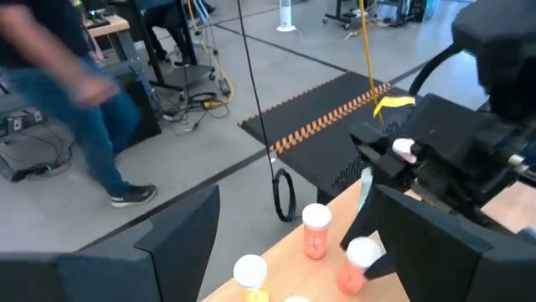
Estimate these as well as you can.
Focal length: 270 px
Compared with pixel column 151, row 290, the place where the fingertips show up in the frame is higher.
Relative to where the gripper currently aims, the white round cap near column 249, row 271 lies 3cm left and 10cm down.
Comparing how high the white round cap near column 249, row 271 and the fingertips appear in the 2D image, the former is lower.
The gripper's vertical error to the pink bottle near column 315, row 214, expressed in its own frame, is 8cm down.
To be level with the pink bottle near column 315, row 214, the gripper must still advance 12cm.
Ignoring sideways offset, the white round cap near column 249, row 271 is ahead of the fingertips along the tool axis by 7cm.
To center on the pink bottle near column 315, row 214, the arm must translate right.
